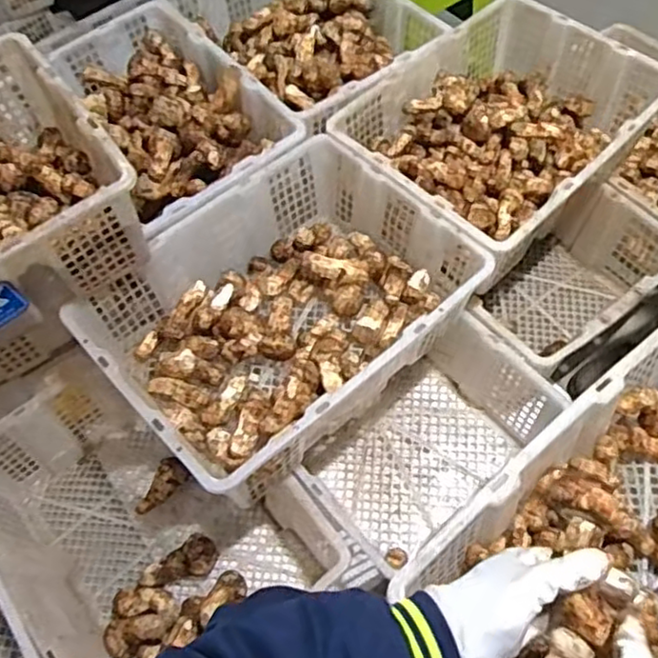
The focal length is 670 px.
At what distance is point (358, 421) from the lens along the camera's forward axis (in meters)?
1.129

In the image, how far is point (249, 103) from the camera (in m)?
1.128

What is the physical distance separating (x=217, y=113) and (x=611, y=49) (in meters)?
0.678

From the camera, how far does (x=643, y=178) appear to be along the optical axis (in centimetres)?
130.2

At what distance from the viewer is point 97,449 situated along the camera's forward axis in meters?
1.144

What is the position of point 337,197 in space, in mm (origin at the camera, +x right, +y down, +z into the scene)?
(15, -224, 1126)

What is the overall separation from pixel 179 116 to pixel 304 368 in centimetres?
48.5

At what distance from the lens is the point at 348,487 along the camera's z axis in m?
1.077

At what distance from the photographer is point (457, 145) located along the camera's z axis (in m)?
1.060

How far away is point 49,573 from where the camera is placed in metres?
0.980

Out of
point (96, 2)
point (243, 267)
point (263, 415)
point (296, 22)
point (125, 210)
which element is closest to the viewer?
point (125, 210)

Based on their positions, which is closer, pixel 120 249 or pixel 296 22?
pixel 120 249

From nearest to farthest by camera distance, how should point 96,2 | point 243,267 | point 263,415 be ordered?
point 263,415 → point 243,267 → point 96,2

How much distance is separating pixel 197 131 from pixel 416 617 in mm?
825

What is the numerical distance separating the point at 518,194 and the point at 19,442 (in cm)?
84.6

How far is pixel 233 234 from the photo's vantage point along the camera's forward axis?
1.032m

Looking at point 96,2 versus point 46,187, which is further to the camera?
point 96,2

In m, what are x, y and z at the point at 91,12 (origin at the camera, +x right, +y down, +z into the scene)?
(-0.607, -0.810, 1.691)

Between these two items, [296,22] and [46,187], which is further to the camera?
[296,22]

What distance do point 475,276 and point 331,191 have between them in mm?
340

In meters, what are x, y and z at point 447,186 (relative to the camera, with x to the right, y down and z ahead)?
(0.185, -0.224, 1.036)

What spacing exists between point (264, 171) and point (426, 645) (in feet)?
2.345

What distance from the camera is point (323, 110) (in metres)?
1.085
